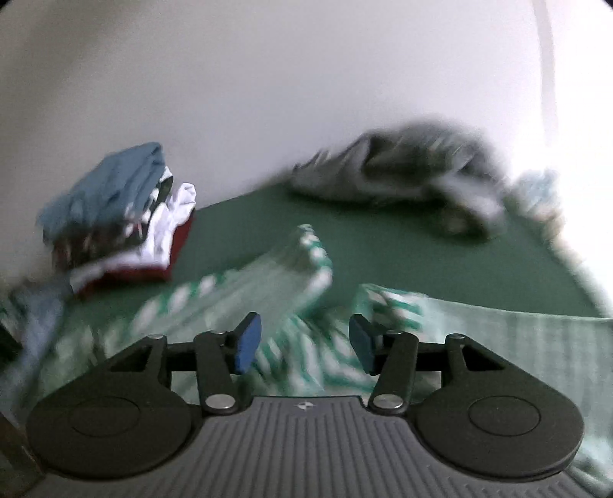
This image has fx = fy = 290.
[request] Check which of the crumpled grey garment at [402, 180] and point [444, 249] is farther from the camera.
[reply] The crumpled grey garment at [402, 180], it's more distant.
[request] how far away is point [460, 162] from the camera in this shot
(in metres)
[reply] Its depth is about 0.326 metres.
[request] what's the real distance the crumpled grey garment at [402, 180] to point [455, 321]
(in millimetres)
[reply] I'd say 214 millimetres.
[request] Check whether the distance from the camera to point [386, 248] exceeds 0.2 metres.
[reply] Yes.
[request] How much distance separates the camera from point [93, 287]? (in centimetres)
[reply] Point [93, 287] sits about 41.1 centimetres away.
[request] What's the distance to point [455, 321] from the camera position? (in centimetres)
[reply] 21.5 centimetres or so.
